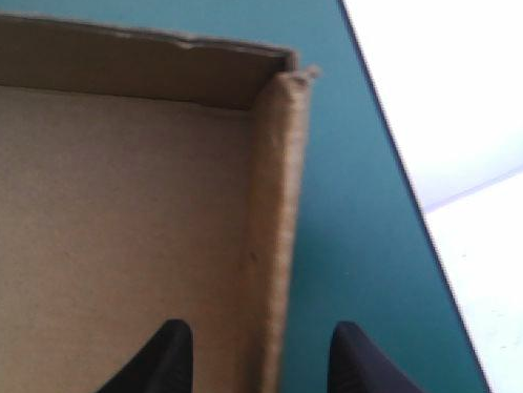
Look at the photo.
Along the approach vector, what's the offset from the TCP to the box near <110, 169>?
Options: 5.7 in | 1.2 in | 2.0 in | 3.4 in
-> 3.4 in
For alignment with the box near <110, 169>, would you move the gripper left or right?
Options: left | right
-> left
